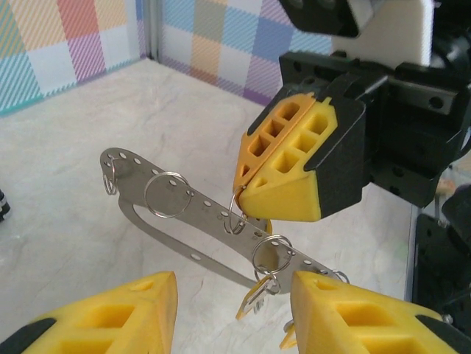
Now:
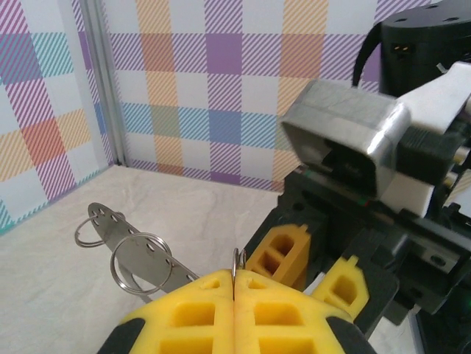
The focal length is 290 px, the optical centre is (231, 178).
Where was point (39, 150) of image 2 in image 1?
[72, 23]
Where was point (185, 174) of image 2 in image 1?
[217, 85]
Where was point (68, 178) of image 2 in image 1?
[98, 61]
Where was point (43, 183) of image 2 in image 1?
[74, 61]
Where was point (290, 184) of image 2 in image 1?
moved
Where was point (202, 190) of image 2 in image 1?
[232, 105]
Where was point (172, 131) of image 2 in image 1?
[214, 34]
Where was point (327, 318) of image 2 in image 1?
on the gripper
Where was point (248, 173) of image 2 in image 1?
hidden
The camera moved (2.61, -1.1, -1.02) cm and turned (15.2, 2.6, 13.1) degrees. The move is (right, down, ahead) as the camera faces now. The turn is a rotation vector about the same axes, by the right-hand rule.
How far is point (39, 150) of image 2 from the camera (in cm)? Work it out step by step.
Same point in image 1: (72, 23)
Lens distortion: small
Without the rotation = (72, 23) rotated by (-15.2, -2.6, -13.1) degrees = (47, 146)
Parallax in x = 47 - 39 = 8 px, too small to triangulate
Estimated depth ≈ 64.3 cm
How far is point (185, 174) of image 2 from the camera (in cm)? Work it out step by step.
Same point in image 1: (217, 85)
Lens distortion: small
Without the rotation = (217, 85) rotated by (-15.2, -2.6, -13.1) degrees = (193, 171)
Parallax in x = 193 - 185 = 8 px, too small to triangulate
Estimated depth ≈ 85.6 cm
